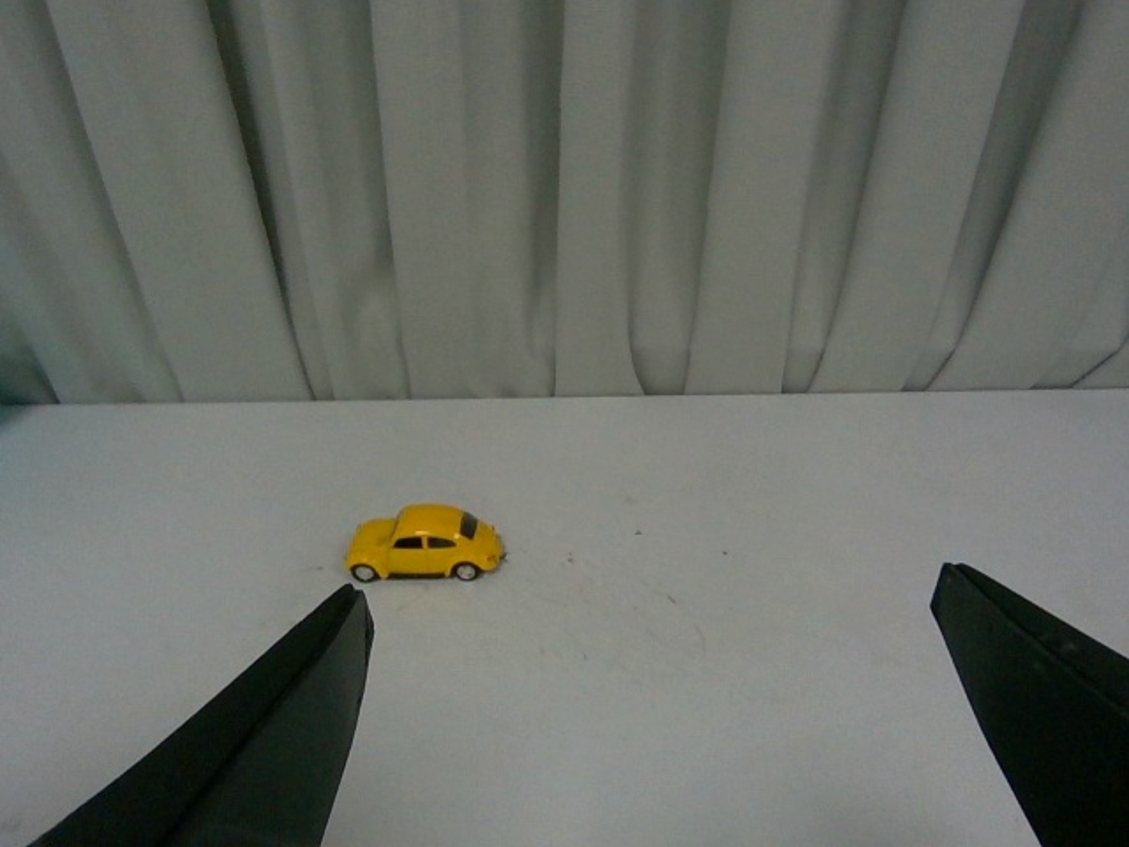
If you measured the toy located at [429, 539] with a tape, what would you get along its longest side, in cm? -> Probably 9.6 centimeters.
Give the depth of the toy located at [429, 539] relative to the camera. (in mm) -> Looks like 439 millimeters.
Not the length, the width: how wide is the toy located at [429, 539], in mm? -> 45 millimeters, roughly.
